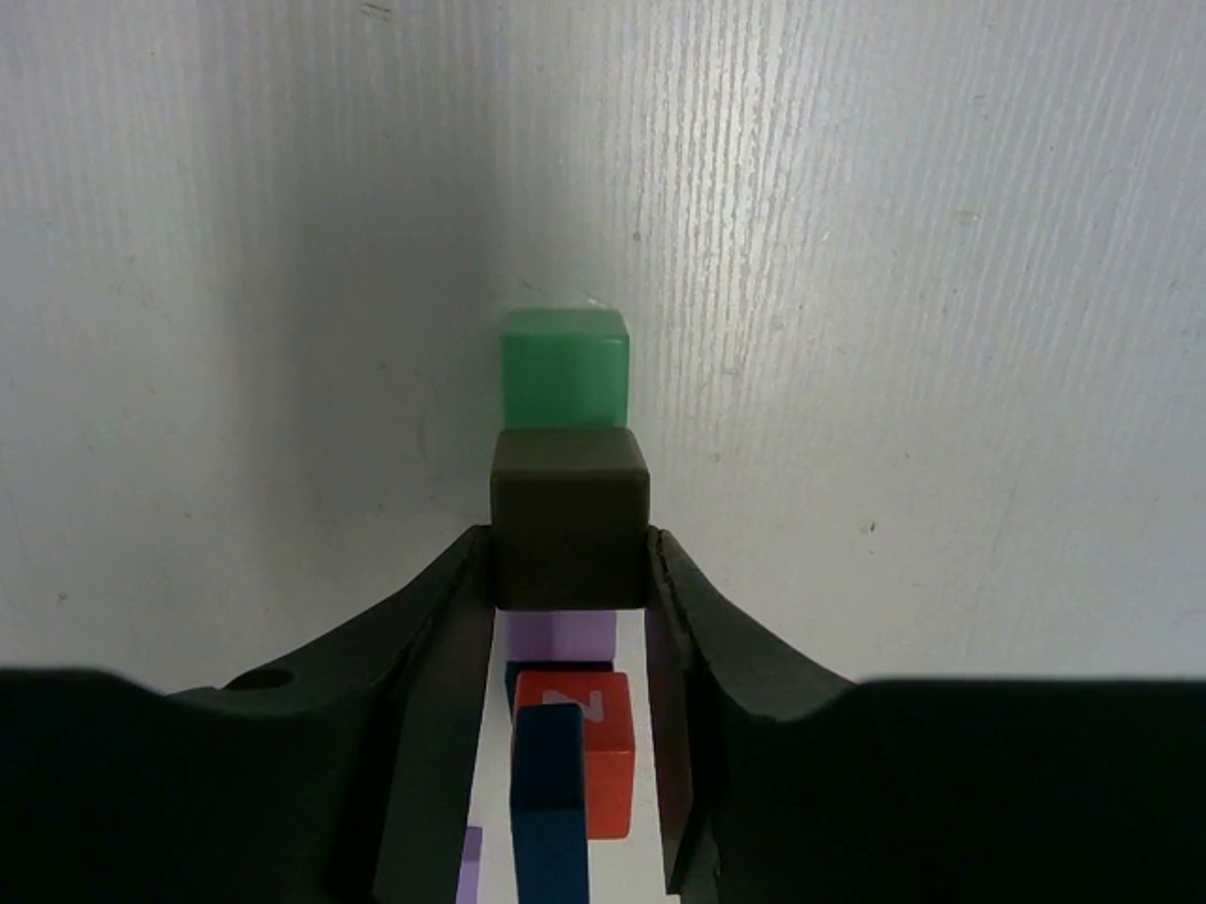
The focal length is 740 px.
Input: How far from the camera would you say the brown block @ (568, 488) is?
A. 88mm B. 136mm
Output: B
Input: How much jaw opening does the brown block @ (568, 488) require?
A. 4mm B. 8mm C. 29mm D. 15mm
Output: C
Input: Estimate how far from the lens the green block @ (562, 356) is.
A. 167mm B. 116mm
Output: A
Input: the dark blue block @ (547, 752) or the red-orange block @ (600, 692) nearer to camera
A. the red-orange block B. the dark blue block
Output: B
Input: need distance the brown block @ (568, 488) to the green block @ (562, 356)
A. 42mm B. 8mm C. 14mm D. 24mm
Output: A
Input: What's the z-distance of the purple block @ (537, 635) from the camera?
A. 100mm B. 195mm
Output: B
